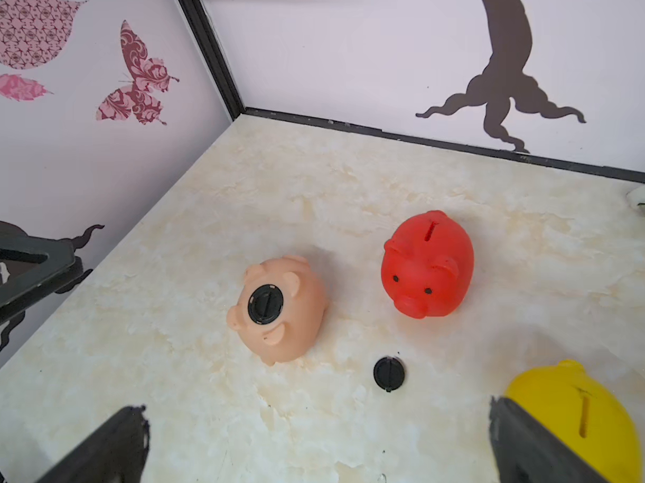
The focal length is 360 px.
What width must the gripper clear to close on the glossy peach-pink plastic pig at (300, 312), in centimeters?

10.3 centimeters

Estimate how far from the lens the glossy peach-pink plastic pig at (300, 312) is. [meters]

0.403 meters

